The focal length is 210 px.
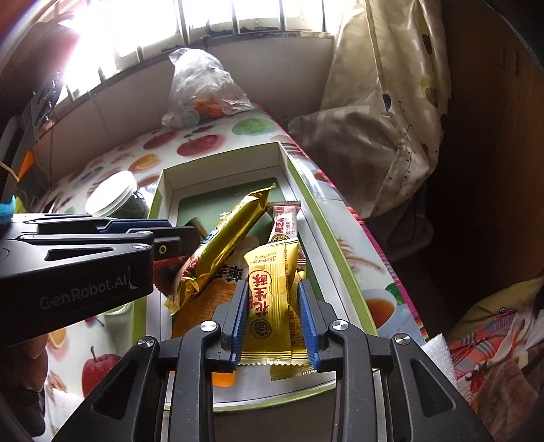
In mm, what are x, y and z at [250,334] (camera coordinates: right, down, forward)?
(-11, 55, 102)

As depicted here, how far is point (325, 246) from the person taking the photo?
0.156m

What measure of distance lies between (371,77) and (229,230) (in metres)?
0.603

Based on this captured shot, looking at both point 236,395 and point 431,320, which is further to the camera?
point 431,320

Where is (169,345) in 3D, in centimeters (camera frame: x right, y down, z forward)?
(-4.0, 4.6, 6.7)

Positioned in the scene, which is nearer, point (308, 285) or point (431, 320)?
point (308, 285)

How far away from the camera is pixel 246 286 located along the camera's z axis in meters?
0.109

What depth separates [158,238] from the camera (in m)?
0.102

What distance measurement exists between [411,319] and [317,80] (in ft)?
2.198

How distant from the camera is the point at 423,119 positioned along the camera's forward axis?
341 mm

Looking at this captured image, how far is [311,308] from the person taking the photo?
0.090 m

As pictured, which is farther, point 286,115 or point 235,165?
point 286,115

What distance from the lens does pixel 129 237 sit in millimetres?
76

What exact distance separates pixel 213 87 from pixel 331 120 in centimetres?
30.8

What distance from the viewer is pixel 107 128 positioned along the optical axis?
0.436m

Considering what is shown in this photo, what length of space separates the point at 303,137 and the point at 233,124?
0.791 feet

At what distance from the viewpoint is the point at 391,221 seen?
0.511m

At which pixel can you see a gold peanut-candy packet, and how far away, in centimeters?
(268,306), 10.6 centimeters
